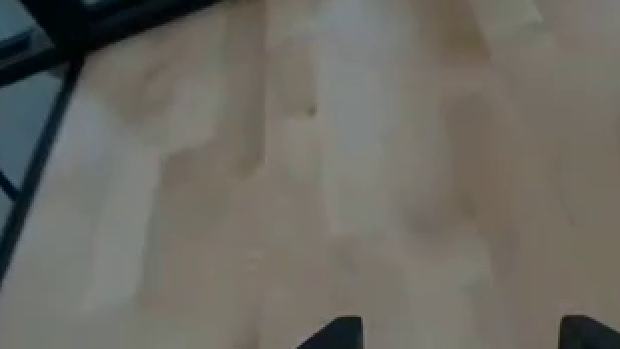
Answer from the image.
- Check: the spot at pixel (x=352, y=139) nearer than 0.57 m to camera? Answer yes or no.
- yes
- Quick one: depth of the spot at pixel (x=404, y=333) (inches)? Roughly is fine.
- 12 in
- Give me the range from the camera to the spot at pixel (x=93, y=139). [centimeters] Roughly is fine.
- 59 cm
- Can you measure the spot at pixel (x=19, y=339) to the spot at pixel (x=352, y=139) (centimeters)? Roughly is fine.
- 25 cm
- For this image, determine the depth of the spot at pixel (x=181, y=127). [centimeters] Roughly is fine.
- 55 cm
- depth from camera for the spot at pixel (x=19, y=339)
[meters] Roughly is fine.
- 0.43 m
